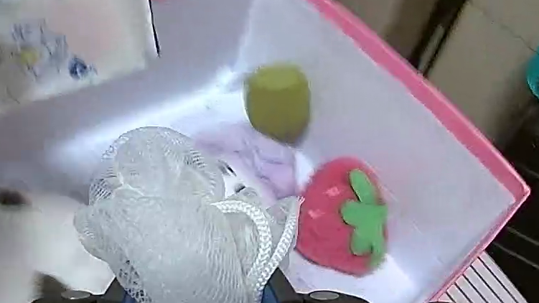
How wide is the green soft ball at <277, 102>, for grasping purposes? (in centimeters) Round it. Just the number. 4
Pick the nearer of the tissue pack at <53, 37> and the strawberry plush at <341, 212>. tissue pack
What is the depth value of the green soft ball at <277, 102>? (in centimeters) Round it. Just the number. 31
